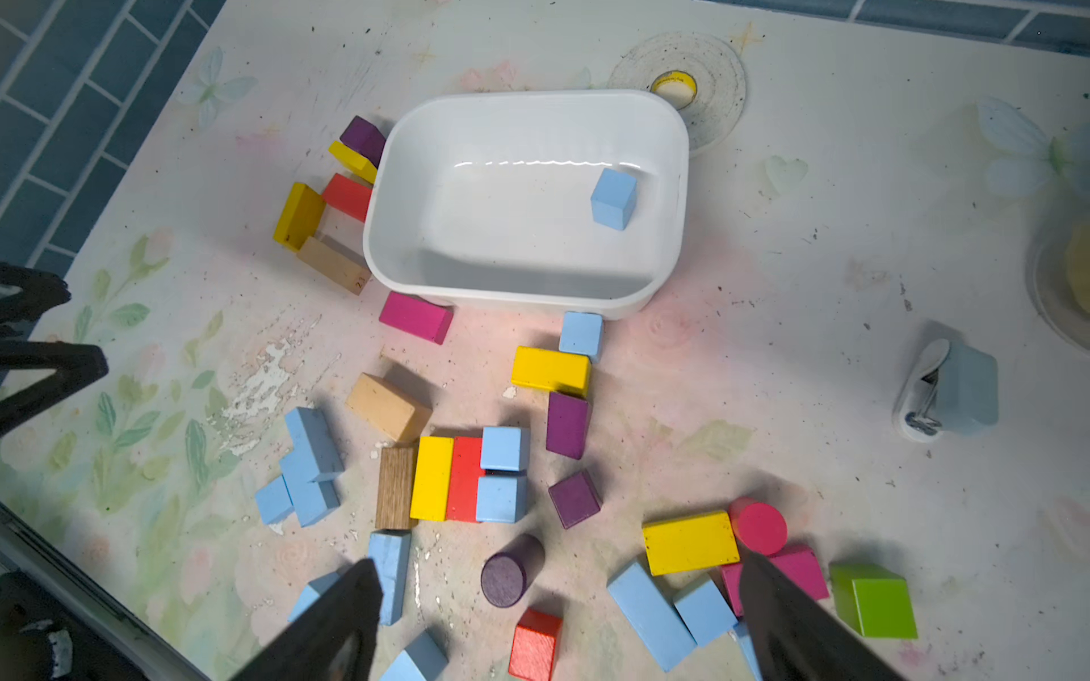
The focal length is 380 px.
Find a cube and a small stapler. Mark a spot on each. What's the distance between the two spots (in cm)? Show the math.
Cube: at (613, 197), depth: about 31.2 cm
Small stapler: at (944, 389), depth: about 24.1 cm
Difference in the image plane: about 24.1 cm
Depth difference = 31.2 - 24.1 = 7.1 cm
Distance = sqrt(difference in the image plane^2 + depth difference^2) = sqrt(24.1^2 + 7.1^2) = 25.1 cm
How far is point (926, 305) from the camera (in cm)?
28.6
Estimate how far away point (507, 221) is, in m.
0.360
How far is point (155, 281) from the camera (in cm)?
42.4
